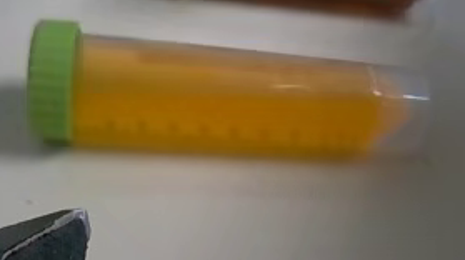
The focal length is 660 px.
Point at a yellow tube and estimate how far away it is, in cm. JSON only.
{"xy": [120, 94], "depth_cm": 18.4}
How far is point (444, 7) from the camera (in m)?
0.29
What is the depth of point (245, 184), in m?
0.20
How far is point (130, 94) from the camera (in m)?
0.18
